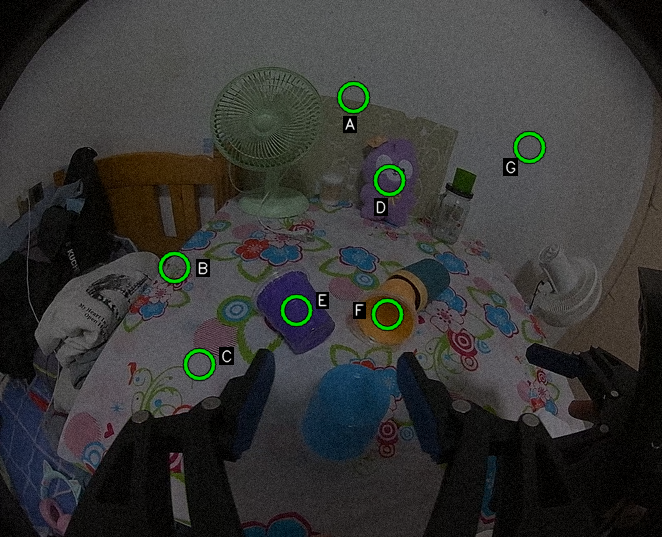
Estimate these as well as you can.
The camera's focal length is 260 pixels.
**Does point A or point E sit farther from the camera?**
point A

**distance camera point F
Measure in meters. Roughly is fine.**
approx. 0.32 m

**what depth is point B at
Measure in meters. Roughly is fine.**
approx. 0.36 m

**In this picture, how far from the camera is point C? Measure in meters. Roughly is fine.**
approx. 0.24 m

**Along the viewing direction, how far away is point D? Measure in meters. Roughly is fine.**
approx. 0.54 m

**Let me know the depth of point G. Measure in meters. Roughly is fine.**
approx. 0.51 m

